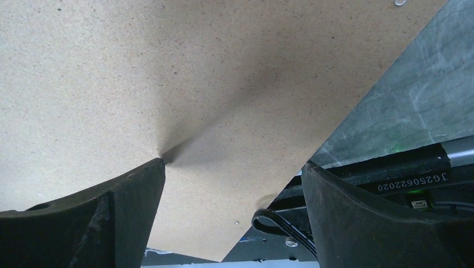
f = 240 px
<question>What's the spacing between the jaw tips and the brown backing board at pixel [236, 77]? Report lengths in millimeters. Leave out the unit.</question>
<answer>62</answer>
